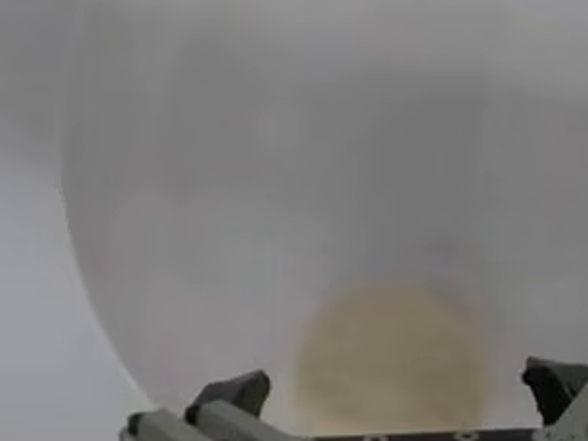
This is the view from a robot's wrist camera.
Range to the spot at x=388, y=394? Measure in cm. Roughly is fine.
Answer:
27 cm
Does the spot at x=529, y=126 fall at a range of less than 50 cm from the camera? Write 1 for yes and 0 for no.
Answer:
1
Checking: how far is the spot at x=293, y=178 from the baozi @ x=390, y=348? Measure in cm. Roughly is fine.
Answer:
8 cm
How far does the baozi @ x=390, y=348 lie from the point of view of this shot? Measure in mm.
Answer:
269 mm
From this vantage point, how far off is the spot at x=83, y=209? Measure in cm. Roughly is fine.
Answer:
28 cm
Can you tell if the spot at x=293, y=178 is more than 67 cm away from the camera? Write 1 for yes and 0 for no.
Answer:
0
